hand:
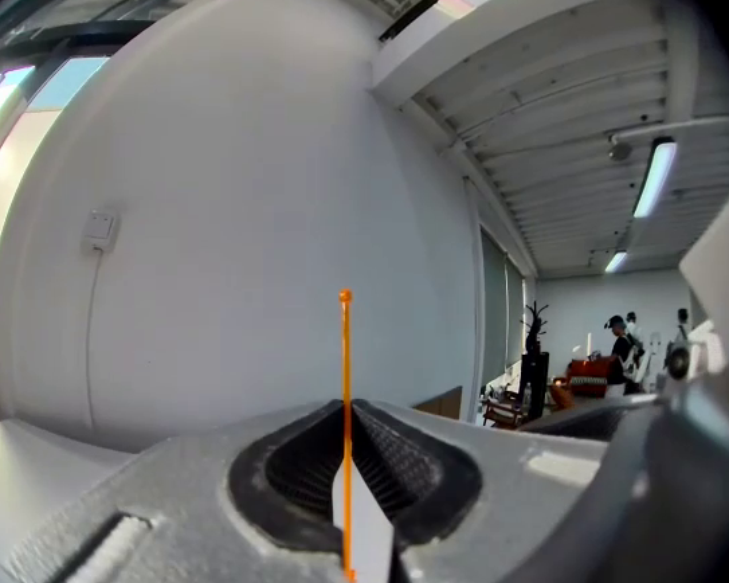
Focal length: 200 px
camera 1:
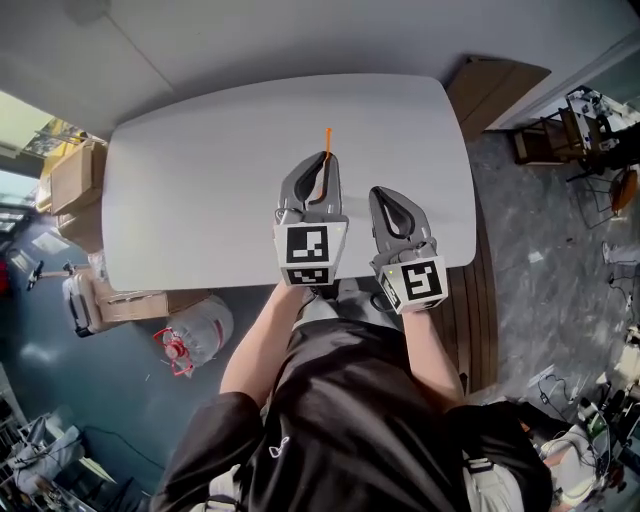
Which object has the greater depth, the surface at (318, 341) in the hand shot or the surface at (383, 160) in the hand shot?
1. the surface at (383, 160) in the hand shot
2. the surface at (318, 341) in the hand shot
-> 1
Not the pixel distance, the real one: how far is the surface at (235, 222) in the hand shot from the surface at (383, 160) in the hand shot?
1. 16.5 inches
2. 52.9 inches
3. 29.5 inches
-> 3
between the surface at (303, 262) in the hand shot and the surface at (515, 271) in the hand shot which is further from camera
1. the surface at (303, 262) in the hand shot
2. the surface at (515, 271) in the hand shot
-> 2
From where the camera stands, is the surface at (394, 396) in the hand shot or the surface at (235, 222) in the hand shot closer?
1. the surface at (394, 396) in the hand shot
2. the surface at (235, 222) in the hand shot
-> 2
